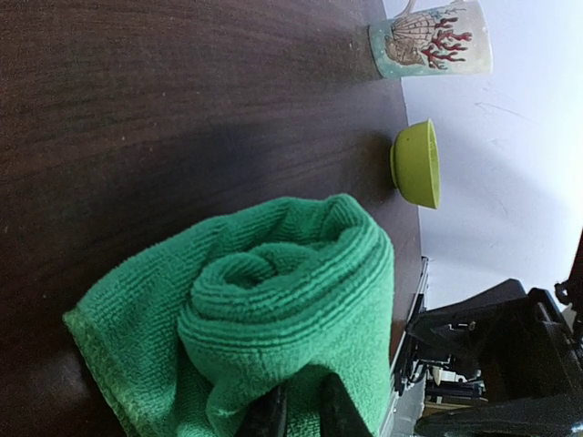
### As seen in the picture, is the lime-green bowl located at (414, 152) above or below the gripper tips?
In the picture, the lime-green bowl located at (414, 152) is above the gripper tips.

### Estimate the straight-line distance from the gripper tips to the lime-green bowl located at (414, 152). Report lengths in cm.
The fingertips are 29.1 cm from the lime-green bowl located at (414, 152).

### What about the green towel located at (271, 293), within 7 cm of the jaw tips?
Yes.

